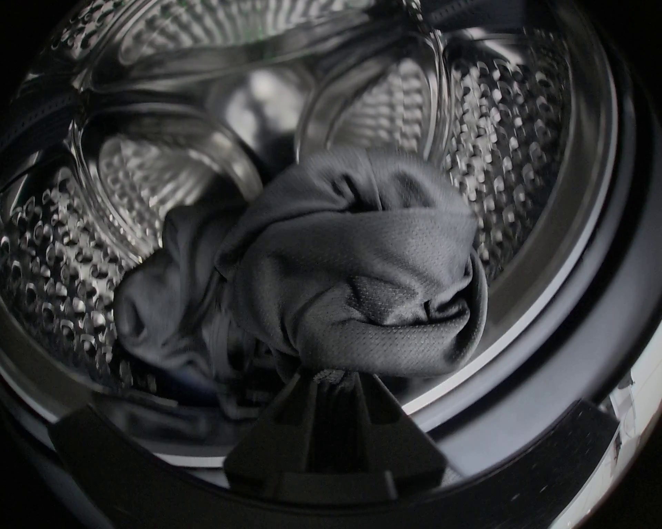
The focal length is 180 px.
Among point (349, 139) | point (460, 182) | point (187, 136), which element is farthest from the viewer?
point (460, 182)

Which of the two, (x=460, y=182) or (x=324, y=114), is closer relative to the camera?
(x=324, y=114)

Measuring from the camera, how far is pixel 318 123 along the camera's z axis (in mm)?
149

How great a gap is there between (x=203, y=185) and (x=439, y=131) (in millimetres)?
335

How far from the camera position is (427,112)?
197 millimetres

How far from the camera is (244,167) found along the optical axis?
155mm

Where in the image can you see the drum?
(510,138)

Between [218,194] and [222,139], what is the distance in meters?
0.062

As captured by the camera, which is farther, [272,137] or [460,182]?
[460,182]

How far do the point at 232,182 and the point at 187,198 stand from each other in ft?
0.212

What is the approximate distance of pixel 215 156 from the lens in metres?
0.144

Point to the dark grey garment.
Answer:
(373, 275)

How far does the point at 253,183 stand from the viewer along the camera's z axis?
0.546ft

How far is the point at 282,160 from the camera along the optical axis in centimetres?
16.5

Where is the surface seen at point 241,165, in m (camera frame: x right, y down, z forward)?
(-0.088, -0.098, 0.154)

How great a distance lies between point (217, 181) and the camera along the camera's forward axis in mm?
167

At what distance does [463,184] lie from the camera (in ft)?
0.699

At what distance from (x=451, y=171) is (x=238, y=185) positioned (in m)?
0.296

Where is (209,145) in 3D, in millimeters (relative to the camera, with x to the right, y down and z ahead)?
(-117, -117, 136)
